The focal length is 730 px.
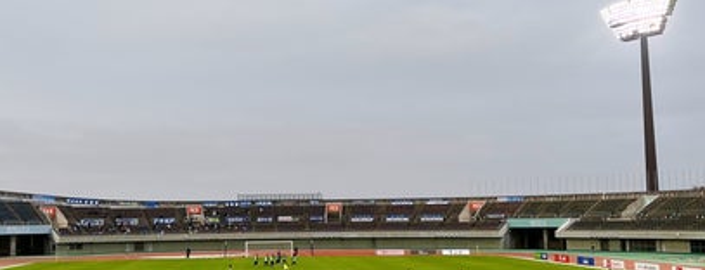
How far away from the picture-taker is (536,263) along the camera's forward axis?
72264mm

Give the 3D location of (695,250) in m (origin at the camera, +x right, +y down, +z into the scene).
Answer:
(36.98, 12.47, 83.41)

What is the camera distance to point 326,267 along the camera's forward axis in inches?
2635

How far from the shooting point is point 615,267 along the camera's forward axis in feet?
205

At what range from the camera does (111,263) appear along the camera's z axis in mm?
76503

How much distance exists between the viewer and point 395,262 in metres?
75.7

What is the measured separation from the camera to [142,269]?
67057mm

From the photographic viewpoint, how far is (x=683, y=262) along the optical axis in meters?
69.2

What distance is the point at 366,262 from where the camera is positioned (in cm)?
7564

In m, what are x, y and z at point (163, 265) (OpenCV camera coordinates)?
(-18.88, 13.06, 71.78)

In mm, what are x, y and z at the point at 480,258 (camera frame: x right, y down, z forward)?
(13692, 13390, 81051)

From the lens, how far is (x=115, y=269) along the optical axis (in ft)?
222
